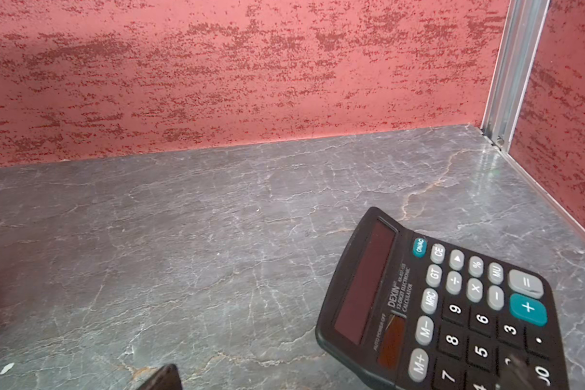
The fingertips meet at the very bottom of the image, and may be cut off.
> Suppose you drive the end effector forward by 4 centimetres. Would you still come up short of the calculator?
Yes.
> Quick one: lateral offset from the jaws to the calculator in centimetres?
6.2 centimetres right.
